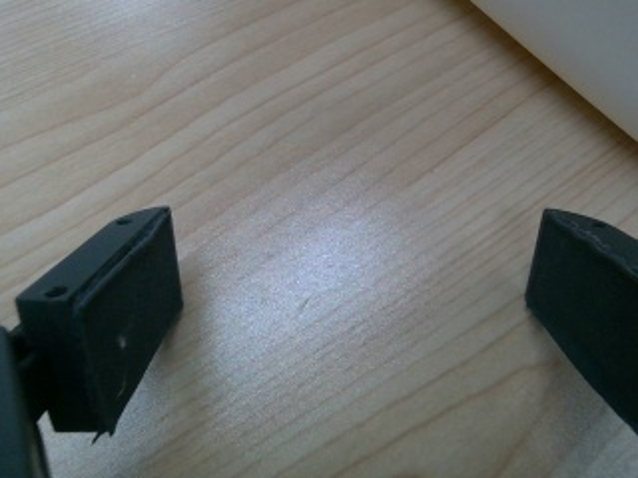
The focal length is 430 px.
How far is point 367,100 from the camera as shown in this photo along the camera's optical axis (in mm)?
165

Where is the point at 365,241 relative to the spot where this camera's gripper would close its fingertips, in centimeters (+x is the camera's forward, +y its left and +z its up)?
(2.8, -0.4, 0.7)

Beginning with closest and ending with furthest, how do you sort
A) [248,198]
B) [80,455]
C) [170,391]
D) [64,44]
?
[80,455] → [170,391] → [248,198] → [64,44]

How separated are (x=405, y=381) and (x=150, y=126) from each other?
12.6cm

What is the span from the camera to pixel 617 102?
0.495 ft

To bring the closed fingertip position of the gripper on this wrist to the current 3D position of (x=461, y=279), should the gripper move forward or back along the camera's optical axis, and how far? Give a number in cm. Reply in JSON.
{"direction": "forward", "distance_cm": 2.3}

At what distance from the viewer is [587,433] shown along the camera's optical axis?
0.389 feet

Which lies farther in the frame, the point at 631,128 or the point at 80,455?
the point at 631,128

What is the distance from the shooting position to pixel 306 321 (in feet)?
0.43

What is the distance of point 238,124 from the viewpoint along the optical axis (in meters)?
0.16

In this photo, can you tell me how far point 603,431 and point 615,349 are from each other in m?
0.06

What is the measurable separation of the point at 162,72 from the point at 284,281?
0.10 metres

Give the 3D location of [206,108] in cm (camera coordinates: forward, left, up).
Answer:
(16.4, 4.2, 4.9)

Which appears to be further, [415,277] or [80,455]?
[415,277]

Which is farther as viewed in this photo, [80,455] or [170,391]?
[170,391]

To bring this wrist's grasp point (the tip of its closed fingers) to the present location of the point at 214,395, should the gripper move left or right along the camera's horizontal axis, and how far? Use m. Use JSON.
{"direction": "left", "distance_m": 0.042}

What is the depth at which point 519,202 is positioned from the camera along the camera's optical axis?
14.7 cm

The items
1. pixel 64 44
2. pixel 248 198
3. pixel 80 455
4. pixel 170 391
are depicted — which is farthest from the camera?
pixel 64 44

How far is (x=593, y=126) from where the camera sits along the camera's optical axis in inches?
6.31

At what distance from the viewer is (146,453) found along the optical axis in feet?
0.39

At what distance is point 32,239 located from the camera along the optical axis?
143mm

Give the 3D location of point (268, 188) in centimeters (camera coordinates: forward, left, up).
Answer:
(15.0, 1.7, 1.8)

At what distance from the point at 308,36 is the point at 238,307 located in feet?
0.38

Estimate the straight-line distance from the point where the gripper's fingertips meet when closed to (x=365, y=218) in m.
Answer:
0.04

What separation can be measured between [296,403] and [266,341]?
2.0cm

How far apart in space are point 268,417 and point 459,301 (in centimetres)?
6.7

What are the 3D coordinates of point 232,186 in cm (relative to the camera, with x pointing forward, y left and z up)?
(15.0, 3.0, 1.8)
